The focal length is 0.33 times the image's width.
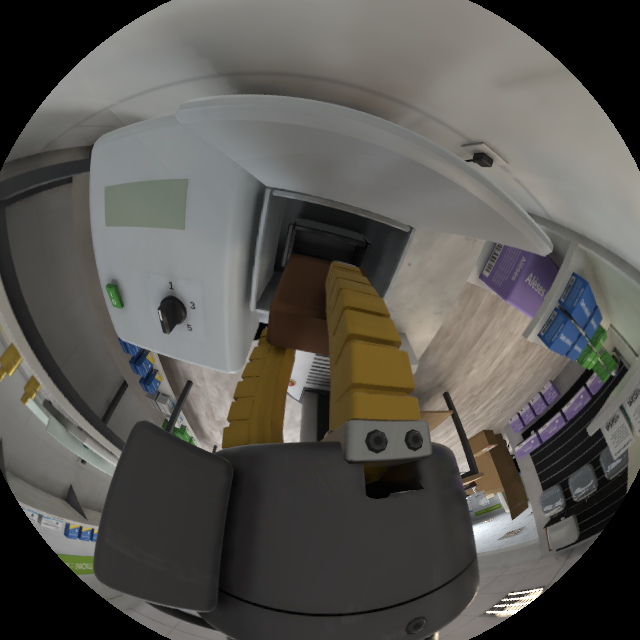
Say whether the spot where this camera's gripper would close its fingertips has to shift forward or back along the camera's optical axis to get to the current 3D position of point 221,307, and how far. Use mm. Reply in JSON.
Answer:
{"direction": "forward", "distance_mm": 51}

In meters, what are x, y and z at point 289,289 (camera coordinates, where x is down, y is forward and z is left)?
(-0.018, 0.121, 0.018)

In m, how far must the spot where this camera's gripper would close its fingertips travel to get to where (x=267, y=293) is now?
0.114

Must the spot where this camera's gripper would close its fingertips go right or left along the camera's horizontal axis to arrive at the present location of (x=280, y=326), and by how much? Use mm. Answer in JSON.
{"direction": "left", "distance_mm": 25}

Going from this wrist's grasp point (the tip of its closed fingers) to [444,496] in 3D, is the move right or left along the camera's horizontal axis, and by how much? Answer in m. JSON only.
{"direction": "right", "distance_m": 0.022}

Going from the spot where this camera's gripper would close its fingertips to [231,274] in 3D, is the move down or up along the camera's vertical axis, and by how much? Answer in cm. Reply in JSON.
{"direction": "up", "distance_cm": 4.3}

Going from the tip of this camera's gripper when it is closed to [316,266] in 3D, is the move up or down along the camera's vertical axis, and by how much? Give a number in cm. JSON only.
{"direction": "up", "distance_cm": 4.4}

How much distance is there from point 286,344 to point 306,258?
8.4cm

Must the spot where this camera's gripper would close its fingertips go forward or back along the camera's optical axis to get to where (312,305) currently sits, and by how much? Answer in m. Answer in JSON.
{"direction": "back", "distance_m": 0.029}

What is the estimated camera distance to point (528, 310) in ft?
1.844

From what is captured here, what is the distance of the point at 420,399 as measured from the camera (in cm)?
143.9

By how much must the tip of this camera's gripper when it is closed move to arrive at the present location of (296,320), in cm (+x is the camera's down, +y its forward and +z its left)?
(-0.3, -3.2, 1.6)

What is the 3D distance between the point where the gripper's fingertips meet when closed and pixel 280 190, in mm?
109

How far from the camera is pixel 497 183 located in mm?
373

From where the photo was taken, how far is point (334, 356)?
65 millimetres

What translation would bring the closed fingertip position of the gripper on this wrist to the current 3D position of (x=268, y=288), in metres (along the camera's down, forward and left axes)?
(-0.040, 0.099, 0.064)

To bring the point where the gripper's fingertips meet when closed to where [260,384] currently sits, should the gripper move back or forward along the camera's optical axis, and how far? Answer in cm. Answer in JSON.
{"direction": "back", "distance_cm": 3.9}

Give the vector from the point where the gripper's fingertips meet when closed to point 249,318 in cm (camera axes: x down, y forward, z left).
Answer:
(-0.5, 10.1, 8.8)

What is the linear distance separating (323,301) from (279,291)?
0.083 ft
